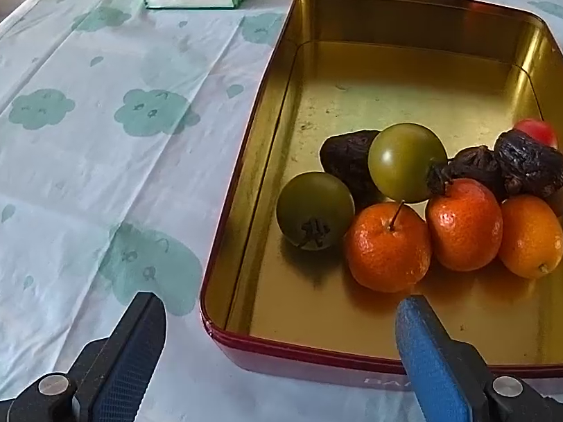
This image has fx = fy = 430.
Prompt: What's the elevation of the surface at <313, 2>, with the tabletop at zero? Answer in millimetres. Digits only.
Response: 38

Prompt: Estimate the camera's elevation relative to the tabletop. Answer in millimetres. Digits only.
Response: 187

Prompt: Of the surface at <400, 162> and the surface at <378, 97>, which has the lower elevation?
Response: surface at <378, 97>

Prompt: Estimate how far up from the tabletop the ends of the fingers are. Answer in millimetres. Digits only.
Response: 61

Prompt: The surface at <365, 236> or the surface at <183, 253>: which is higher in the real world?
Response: surface at <365, 236>

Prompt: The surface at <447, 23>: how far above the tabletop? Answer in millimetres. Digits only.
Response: 28

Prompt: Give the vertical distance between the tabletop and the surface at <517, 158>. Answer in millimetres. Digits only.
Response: 45

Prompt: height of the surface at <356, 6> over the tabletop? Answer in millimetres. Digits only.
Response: 35

